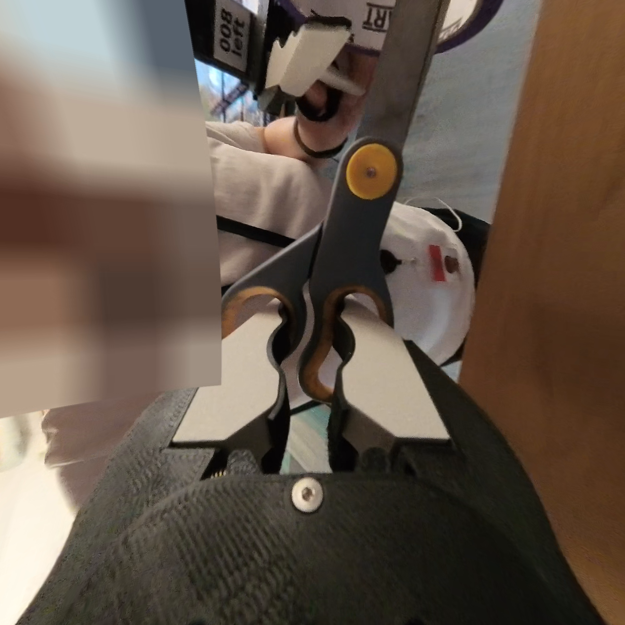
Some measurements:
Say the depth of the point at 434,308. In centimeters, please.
The camera is 37.7 cm from the point at 434,308.
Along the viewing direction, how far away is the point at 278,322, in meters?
About 0.105 m from the camera.
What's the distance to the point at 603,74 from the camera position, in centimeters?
13.4 cm.
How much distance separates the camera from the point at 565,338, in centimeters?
Somewhere near 15.5 cm.
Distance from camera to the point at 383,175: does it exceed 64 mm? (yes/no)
yes
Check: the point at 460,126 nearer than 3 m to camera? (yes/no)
yes
